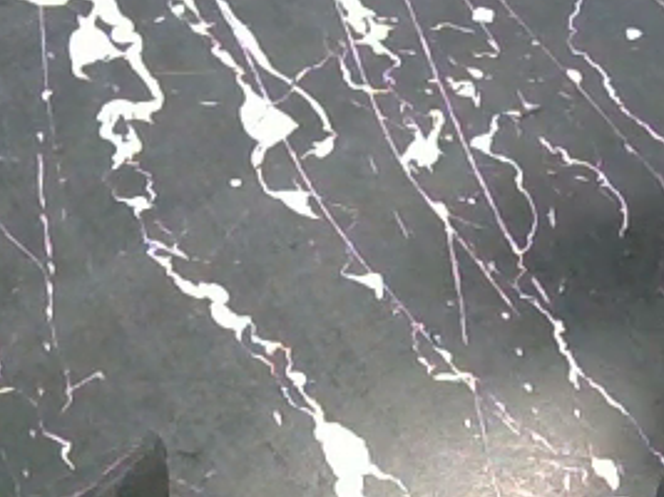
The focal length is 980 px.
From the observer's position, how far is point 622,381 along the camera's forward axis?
0.260 m

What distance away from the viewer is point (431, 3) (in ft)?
1.059

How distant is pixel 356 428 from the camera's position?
0.256 meters

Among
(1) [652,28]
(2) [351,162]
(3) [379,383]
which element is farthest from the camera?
(1) [652,28]

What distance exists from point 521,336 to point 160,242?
4.15 inches

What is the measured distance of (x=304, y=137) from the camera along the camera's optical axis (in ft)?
0.984

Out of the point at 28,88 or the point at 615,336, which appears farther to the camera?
the point at 28,88

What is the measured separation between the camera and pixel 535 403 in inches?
10.15

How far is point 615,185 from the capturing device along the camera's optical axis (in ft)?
0.950

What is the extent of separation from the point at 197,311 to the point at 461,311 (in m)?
0.073

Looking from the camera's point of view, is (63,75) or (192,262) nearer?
(192,262)

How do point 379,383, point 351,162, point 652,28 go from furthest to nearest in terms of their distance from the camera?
1. point 652,28
2. point 351,162
3. point 379,383

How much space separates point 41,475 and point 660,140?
0.665 feet

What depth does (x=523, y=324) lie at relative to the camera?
269 mm

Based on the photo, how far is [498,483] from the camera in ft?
0.814

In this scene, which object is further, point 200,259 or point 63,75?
point 63,75

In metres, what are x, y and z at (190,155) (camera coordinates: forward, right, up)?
(0.298, -0.041, 0.027)

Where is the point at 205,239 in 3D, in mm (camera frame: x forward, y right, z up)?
(284, -36, 2)

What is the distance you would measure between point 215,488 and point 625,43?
0.189m

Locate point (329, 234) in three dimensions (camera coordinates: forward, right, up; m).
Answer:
(0.284, 0.000, 0.004)

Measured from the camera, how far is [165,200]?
0.291 metres

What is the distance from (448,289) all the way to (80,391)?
0.104m

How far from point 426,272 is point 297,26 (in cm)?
9.5
